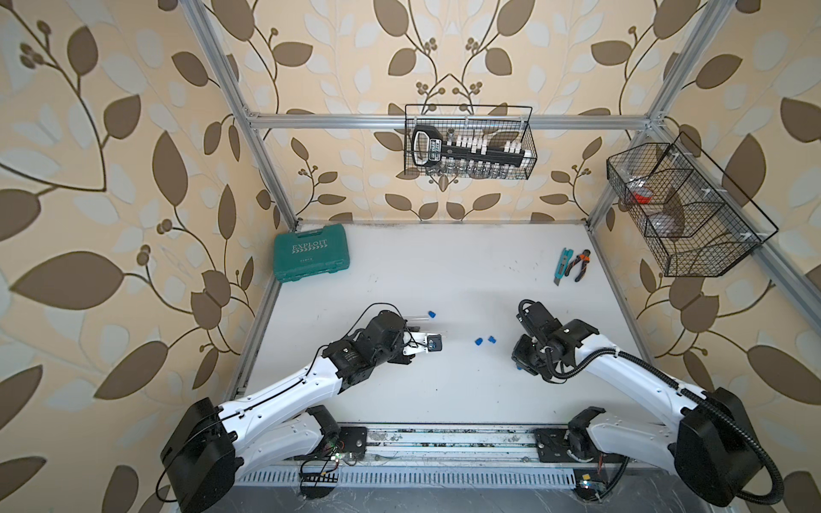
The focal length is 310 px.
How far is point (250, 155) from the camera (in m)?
1.000
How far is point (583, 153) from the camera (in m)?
1.031
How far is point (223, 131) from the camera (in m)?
0.862
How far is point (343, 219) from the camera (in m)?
1.258
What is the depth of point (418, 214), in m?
1.244
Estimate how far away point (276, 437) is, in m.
0.552
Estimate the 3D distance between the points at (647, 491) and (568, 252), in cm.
68.1
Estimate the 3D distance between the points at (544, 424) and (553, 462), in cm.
8.0
